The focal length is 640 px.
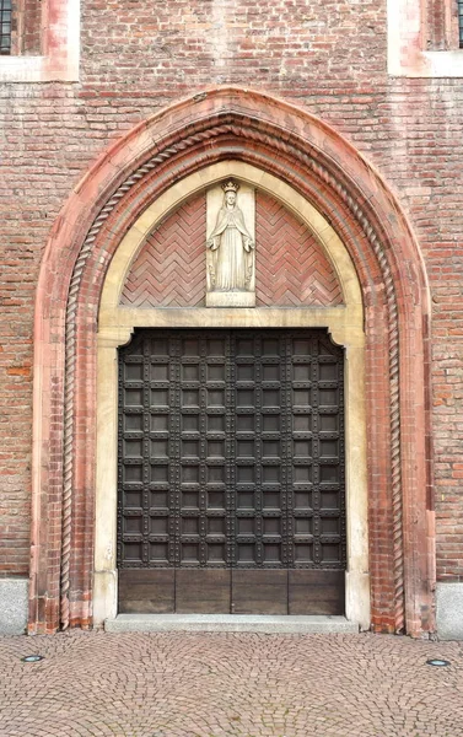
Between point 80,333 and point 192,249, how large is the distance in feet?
5.12

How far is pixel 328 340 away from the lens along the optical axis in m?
7.14

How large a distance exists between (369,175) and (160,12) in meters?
2.89

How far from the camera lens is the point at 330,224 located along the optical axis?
23.1 feet

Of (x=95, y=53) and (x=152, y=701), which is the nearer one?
(x=152, y=701)

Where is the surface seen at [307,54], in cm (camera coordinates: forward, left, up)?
(689, -82, 337)

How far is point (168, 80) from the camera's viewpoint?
6887 mm

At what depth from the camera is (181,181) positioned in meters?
7.11

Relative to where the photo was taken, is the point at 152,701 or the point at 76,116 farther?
the point at 76,116

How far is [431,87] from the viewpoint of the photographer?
22.5 feet

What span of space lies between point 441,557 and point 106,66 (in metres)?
6.23

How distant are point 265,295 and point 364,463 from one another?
2.12 meters

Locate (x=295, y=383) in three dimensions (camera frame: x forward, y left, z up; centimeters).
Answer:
(712, -71, -17)

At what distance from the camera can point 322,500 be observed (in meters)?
7.03

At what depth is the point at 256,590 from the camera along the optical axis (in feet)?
22.7

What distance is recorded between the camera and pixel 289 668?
18.0 feet

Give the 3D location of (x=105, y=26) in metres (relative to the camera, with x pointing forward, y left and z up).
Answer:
(6.95, 1.37, 3.71)

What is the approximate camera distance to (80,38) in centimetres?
695

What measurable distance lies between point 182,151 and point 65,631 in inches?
204

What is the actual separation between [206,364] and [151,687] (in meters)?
3.33

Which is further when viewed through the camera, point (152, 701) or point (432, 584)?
point (432, 584)
